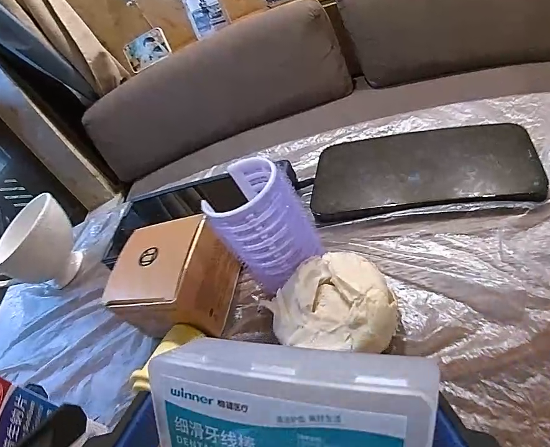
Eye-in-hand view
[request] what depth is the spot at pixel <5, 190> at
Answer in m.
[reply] Looks like 1.244 m.
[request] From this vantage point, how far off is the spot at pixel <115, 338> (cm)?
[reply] 24.3 cm, roughly.
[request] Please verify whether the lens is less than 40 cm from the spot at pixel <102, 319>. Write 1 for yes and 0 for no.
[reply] 1
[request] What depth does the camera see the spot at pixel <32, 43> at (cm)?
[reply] Close to 102.1 cm.
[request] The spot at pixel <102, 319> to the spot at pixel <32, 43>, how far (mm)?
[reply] roughly 1263 mm
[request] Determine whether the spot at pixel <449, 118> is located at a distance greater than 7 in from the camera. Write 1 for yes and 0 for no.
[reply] 1
